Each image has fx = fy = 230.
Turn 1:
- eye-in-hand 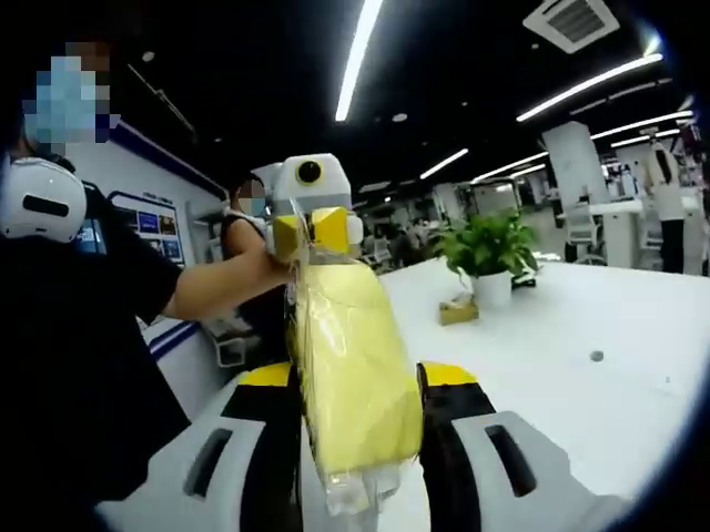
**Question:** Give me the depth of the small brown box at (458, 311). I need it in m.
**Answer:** about 0.67 m

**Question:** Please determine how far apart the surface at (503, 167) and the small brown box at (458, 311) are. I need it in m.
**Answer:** about 4.94 m

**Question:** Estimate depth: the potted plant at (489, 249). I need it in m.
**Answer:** about 0.61 m

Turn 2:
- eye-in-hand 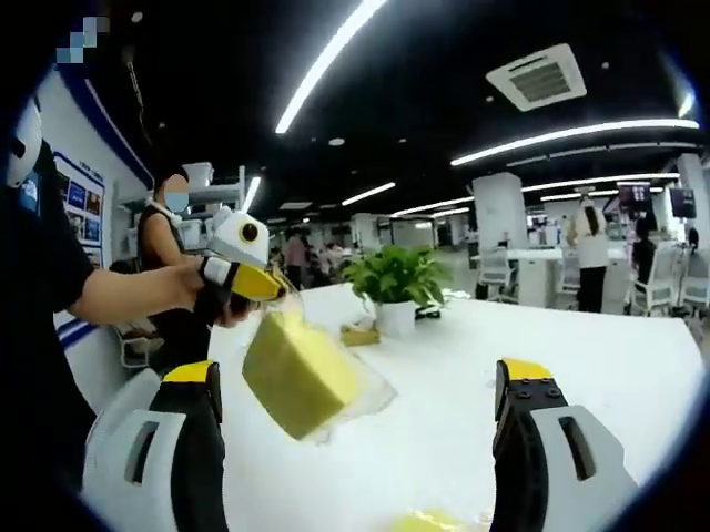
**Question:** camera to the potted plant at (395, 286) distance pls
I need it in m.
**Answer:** about 0.73 m

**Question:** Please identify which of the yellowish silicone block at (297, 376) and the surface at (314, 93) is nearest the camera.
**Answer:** the yellowish silicone block at (297, 376)

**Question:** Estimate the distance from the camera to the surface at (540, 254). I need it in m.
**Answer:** about 2.35 m

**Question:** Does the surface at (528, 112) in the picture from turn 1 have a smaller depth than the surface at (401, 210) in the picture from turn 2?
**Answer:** yes

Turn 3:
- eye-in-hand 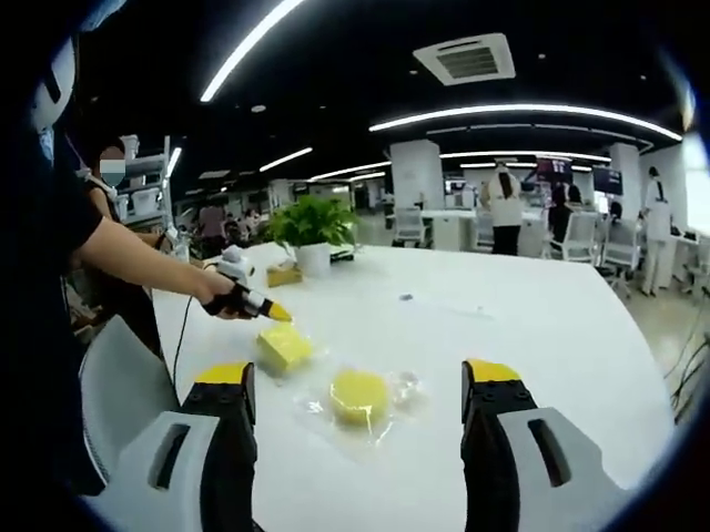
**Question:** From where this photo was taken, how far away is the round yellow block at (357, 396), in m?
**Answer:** about 0.27 m

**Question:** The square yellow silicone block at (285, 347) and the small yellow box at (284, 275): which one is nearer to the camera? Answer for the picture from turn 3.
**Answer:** the square yellow silicone block

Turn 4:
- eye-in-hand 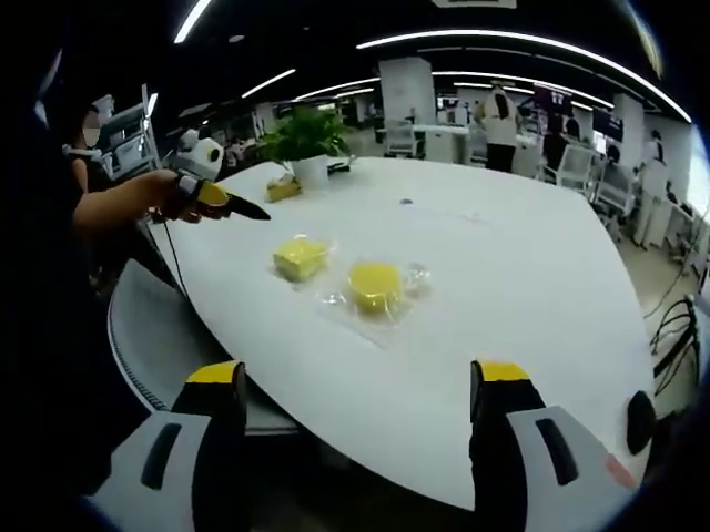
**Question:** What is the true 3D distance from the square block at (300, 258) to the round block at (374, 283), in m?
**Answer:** about 0.15 m

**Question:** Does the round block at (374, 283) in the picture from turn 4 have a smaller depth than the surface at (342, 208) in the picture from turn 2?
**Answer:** yes

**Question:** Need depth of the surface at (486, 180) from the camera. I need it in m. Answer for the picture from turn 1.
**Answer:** about 4.32 m

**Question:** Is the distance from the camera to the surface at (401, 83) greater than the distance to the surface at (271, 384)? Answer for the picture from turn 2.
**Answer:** yes

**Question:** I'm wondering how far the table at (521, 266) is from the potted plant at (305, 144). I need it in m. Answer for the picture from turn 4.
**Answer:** about 0.79 m

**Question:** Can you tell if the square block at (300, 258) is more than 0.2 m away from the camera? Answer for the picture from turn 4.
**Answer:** yes

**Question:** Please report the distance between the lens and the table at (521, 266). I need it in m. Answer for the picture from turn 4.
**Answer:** about 0.37 m

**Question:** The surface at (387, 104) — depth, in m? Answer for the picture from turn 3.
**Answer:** about 3.14 m

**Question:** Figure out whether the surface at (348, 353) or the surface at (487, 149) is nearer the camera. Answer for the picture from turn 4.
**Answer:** the surface at (348, 353)

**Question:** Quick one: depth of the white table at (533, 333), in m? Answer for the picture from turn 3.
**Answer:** about 0.37 m

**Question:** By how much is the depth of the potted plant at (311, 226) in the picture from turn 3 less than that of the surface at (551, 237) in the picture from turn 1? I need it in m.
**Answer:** 2.57 m

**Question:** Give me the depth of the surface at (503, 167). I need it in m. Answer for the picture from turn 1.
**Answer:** about 4.06 m

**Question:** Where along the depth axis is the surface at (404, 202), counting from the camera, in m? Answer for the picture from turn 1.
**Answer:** about 5.34 m

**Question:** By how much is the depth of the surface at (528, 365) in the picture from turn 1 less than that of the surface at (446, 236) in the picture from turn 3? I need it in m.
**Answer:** 2.65 m

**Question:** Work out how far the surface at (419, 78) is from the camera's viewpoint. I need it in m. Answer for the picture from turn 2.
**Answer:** about 1.81 m

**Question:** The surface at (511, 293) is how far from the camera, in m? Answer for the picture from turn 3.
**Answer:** about 0.57 m

